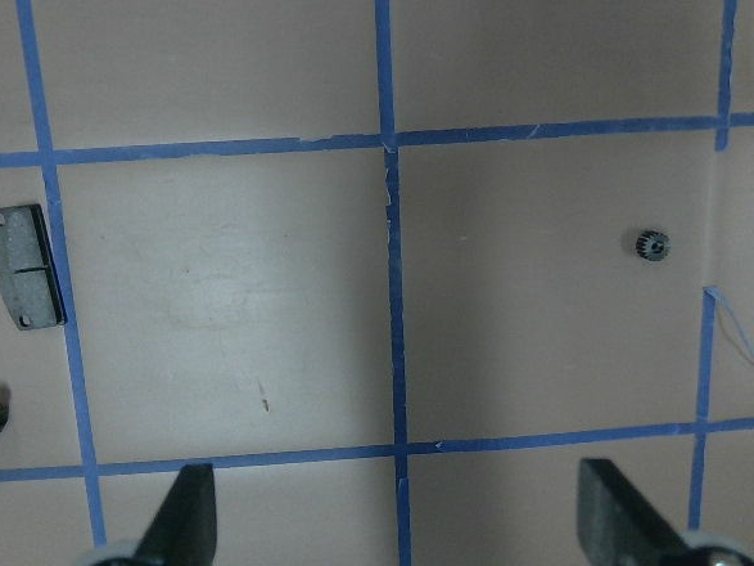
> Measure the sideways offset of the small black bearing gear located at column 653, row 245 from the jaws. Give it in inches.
Right 8.4 inches.
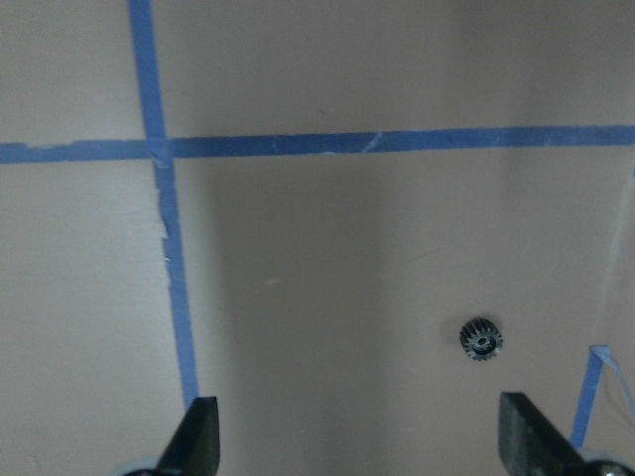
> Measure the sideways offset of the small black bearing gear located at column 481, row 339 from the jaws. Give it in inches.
Right 3.1 inches.
